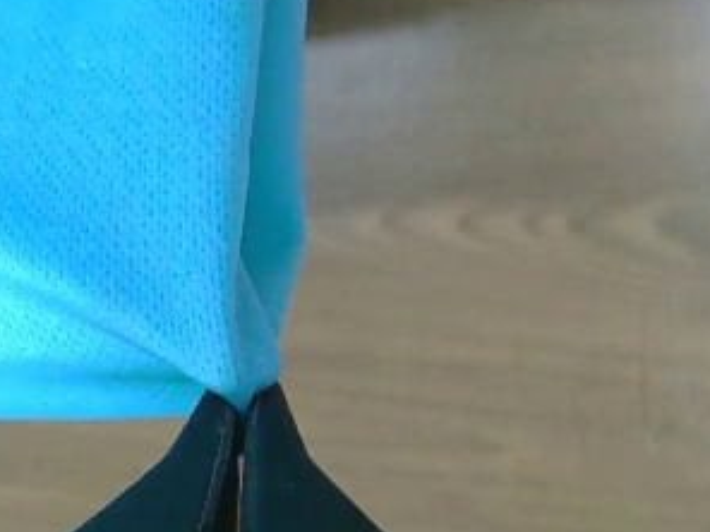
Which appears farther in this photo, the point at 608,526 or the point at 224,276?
the point at 608,526

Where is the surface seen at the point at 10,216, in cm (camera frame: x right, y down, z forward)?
(-5.6, -0.8, 14.9)

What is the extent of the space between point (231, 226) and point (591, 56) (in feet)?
0.346

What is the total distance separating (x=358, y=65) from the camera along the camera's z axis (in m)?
0.223

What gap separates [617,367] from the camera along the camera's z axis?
0.253 metres

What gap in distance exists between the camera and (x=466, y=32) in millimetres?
214

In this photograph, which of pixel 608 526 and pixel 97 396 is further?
pixel 608 526

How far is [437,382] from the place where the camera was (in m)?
0.270

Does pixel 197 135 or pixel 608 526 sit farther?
pixel 608 526

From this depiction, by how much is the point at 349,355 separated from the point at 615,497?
8.8 cm

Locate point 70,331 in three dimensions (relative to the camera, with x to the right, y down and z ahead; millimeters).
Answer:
(-45, 10, 146)

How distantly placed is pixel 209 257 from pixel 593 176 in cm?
11.7

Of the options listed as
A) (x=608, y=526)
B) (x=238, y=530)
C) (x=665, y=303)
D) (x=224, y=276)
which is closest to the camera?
(x=238, y=530)

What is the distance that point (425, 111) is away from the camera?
22.6 cm

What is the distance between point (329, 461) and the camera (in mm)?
299

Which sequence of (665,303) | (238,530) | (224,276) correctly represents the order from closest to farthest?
1. (238,530)
2. (224,276)
3. (665,303)

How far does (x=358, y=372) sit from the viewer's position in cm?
27.6

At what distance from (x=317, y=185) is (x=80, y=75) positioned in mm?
96

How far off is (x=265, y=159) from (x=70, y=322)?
4.4cm

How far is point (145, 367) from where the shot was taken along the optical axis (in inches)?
5.74

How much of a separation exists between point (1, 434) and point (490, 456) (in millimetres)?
177

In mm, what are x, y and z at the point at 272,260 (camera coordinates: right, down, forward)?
(-14, -1, 161)

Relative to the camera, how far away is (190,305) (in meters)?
0.139
